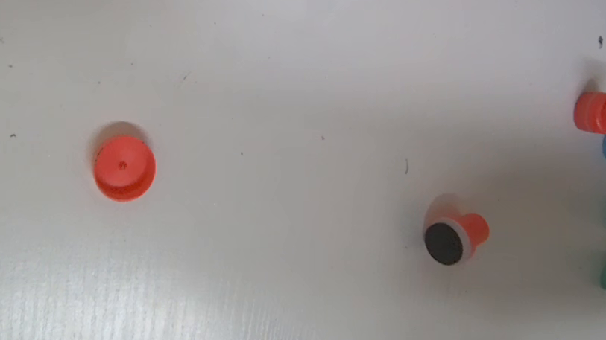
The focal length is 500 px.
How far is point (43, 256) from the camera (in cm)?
21.0
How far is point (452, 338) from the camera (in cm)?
31.9
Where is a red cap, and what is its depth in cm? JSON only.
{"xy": [125, 165], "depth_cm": 21.7}
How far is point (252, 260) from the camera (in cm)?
25.1
